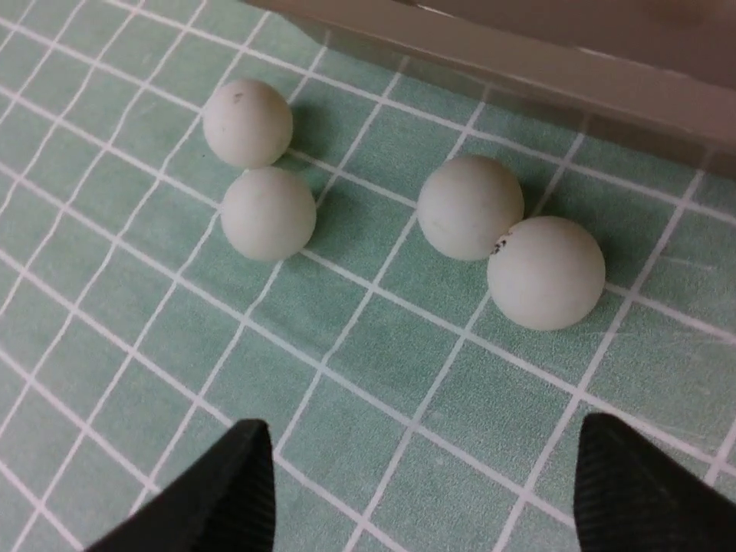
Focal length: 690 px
> Which would the camera see as farther away: the spot at pixel <529, 284> or the spot at pixel <109, 93>?
The spot at pixel <109, 93>.
> What distance separates the spot at pixel <452, 23> from the camera?
Around 8.2 inches.
> Say the depth of the spot at pixel <557, 119>.
Around 10.8 inches.
> Report the depth value at the spot at pixel <176, 430>.
Around 11.9 inches.
> How far is the spot at pixel <26, 500> from me, looking through this camera?
Around 12.6 inches.
> So how far away from us is the spot at pixel <710, 192> in this picture?
Around 9.7 inches.
